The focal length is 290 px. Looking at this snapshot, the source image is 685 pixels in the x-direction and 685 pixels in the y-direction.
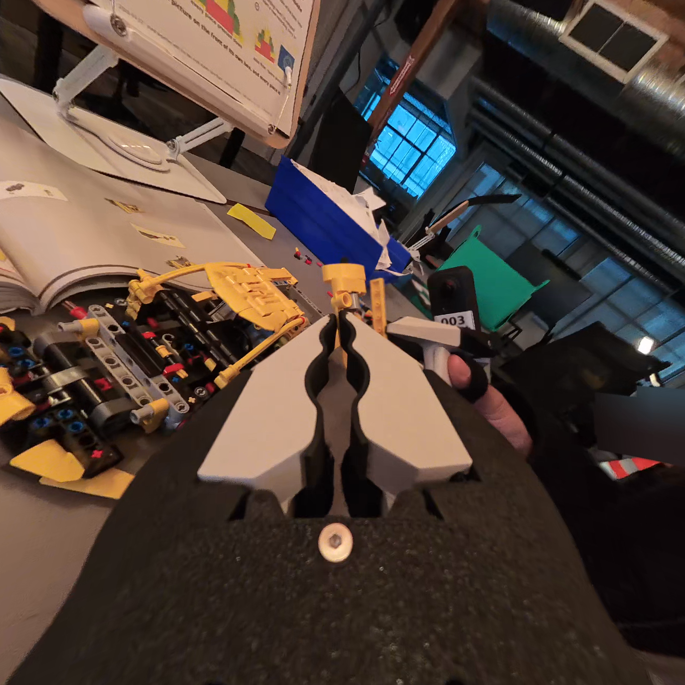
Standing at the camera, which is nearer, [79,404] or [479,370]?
[79,404]

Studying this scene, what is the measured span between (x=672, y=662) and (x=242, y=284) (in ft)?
1.269

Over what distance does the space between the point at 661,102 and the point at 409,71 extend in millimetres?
2625

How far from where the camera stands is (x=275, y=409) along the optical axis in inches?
3.18

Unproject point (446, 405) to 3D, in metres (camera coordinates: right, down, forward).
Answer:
(0.030, 0.018, 0.082)

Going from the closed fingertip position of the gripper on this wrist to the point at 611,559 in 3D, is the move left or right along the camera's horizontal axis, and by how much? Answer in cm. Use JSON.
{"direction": "right", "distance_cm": 22.2}

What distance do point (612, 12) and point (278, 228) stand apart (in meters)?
3.720

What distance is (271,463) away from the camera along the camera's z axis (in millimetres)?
66

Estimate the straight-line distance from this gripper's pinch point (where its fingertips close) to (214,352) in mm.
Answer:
88

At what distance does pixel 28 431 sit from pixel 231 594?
13.5 cm

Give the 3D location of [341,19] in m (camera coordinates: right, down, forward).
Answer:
(-0.012, -4.403, 3.921)

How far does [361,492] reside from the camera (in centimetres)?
21.8

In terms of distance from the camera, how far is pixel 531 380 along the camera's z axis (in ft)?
3.968

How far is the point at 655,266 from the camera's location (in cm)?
472.7

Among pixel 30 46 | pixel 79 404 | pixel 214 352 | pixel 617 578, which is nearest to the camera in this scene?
pixel 79 404

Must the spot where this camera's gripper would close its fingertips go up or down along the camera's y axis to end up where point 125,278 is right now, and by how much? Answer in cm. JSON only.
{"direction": "up", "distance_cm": 3.2}

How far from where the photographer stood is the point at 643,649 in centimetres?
20.1

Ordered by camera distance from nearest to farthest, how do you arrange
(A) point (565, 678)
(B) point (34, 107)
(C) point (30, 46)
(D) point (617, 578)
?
(A) point (565, 678), (D) point (617, 578), (B) point (34, 107), (C) point (30, 46)

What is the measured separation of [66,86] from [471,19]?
5687 millimetres

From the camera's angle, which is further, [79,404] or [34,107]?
[34,107]

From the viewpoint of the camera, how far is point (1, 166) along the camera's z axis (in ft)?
0.644

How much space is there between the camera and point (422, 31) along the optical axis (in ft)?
11.388

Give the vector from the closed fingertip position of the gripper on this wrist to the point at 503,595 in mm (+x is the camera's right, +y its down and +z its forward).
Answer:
(25, 53, -109)

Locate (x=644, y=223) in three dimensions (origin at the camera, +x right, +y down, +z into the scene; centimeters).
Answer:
(443.5, -175.4, 422.5)

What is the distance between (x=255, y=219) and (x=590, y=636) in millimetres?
567

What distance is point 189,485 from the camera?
0.062m

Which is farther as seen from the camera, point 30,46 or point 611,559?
point 30,46
